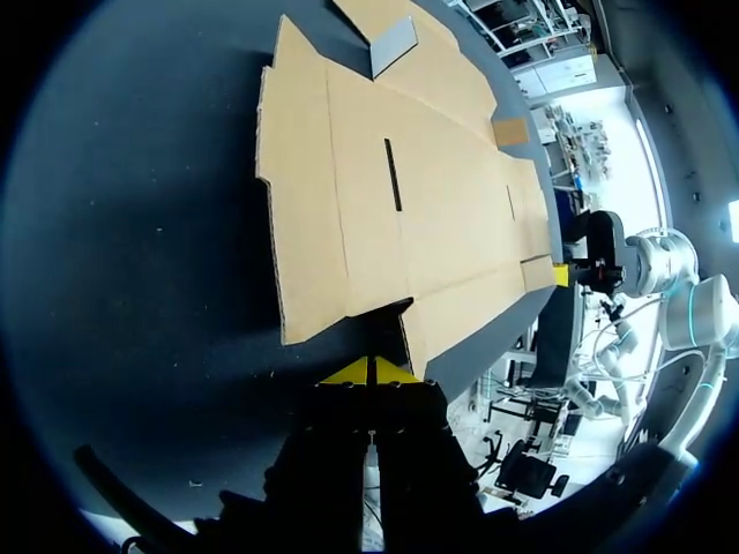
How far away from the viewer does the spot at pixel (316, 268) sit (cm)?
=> 8.2cm
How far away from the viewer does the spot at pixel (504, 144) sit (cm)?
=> 23.1cm
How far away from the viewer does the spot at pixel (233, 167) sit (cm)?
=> 7.6cm
